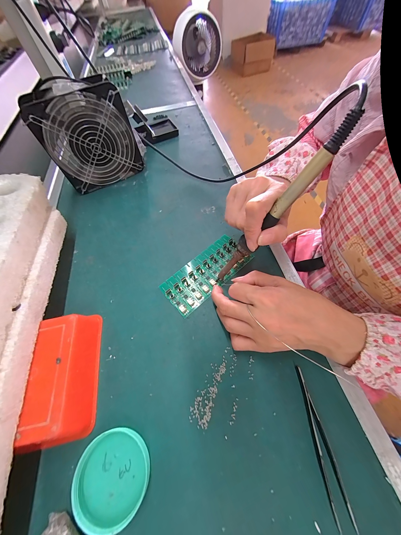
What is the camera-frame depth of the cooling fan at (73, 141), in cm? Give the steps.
Edge pixels: (54, 75), (95, 190)
Real span across the line of sight ≈ 23.0 cm
Span in pixels = √((95 - 54)² + (190 - 75)²) = 122 px
Focal length ≈ 190 px
Depth = focal length · real span / span in pixels = 190 · 23.0 / 122 = 35.8 cm
